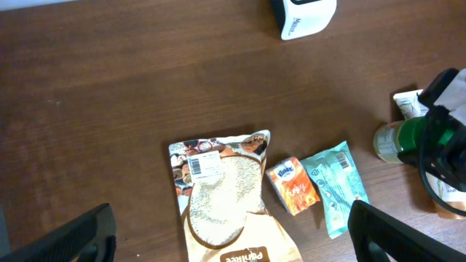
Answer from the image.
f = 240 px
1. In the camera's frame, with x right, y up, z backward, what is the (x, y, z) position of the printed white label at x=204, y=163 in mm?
[-43, -48, -357]
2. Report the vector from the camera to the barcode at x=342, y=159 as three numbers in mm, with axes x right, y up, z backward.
[167, -42, -359]
